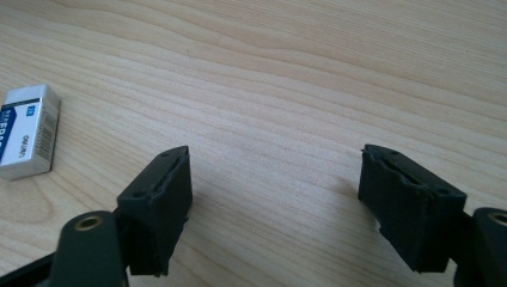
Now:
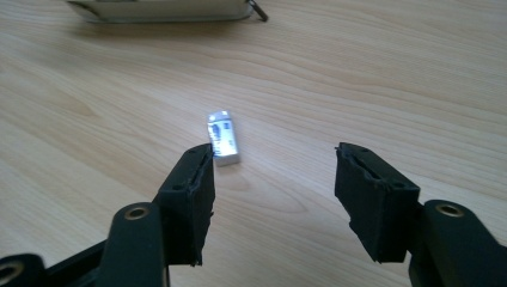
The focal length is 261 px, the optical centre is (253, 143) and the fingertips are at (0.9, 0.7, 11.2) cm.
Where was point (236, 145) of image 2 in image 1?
[34, 143]
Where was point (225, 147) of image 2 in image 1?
[14, 148]
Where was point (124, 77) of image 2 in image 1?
out of view
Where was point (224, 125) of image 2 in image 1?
[29, 109]
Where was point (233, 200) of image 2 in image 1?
[16, 241]
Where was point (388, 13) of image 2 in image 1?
out of view
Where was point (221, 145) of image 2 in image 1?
[8, 144]
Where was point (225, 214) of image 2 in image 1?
out of view
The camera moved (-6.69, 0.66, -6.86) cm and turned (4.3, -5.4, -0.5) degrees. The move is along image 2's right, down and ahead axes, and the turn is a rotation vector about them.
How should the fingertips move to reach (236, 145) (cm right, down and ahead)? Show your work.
In image 1: (34, 143)
Lens distortion: small
With the camera's turn undone = (34, 143) rotated by (-4.3, 5.4, 0.5) degrees = (72, 160)
Shift in x = 72 − 236 = -164 px
Pixels from centre = 72 − 253 = -181 px
Depth = (focal length × move right − pixels from centre × move ahead) / shift = (261 × (-6.69) − (-181) × (-6.86)) / (-164) = (-1746.09 − 1241.66) / (-164) = -2987.75 / (-164) = 18.2 cm
Right of the camera = (x − centre x) × depth / focal length = (236 − 253) × 18.2 / 261 = -1.2 cm
Down from the camera = (y − centre y) × depth / focal length = (145 − 143) × 18.2 / 261 = 0.1 cm
From the fingertips = (right, down, depth) − fingertips = (-1.2, 0.1, 18.2) − (0.9, 0.7, 11.2) = (-2.1, -0.6, 7.0) cm
Between the fingers? no
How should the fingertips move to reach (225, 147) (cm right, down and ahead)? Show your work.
In image 1: (14, 148)
Lens distortion: small
With the camera's turn undone = (14, 148) rotated by (-4.3, 5.4, 0.5) degrees = (55, 165)
Shift in x = 55 − 225 = -170 px
Pixels from centre = 55 − 253 = -198 px
Depth = (focal length × move right − pixels from centre × move ahead) / shift = (261 × (-6.69) − (-198) × (-6.86)) / (-170) = (-1746.09 − 1358.28) / (-170) = -3104.37 / (-170) = 18.3 cm
Right of the camera = (x − centre x) × depth / focal length = (225 − 253) × 18.3 / 261 = -2.0 cm
Down from the camera = (y − centre y) × depth / focal length = (147 − 143) × 18.3 / 261 = 0.3 cm
From the fingertips = (right, down, depth) − fingertips = (-2.0, 0.3, 18.3) − (0.9, 0.7, 11.2) = (-2.9, -0.4, 7.1) cm
Between the fingers? no
